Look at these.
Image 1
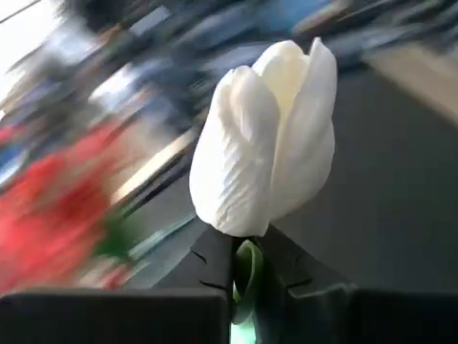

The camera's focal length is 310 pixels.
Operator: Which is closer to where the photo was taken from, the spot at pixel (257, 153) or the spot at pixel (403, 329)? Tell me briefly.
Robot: Closer: the spot at pixel (403, 329)
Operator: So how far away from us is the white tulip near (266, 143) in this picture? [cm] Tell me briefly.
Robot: 8.3 centimeters.
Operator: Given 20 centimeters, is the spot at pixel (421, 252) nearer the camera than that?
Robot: no
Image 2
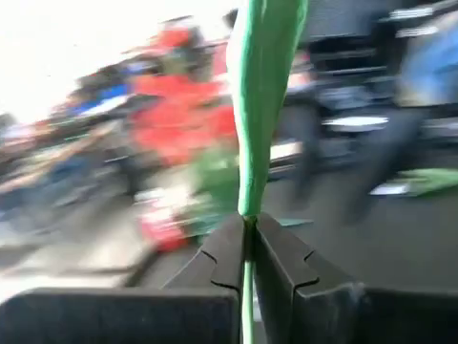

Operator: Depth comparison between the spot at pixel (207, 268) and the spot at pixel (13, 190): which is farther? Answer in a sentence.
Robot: My answer is the spot at pixel (13, 190).
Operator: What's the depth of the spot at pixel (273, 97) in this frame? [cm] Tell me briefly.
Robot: About 9.1 centimeters from the camera.
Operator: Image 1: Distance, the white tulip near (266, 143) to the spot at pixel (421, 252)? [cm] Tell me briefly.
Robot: Straight line: 29.8 centimeters.
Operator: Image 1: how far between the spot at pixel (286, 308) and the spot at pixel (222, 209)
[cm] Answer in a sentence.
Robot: The distance is about 3.2 centimeters.
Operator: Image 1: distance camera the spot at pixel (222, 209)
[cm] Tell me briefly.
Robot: Depth: 8.6 centimeters.
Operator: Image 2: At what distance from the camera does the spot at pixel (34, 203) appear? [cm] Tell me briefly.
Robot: 326.2 centimeters, roughly.
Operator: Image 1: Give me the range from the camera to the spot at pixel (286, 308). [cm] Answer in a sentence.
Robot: I'd estimate 6.2 centimeters.
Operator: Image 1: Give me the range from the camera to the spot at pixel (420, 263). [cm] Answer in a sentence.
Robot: Its depth is about 30.3 centimeters.
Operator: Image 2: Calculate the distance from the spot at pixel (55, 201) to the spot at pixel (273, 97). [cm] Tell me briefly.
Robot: Approximately 375.1 centimeters.
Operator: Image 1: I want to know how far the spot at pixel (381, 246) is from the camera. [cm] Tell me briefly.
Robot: About 33.5 centimeters.
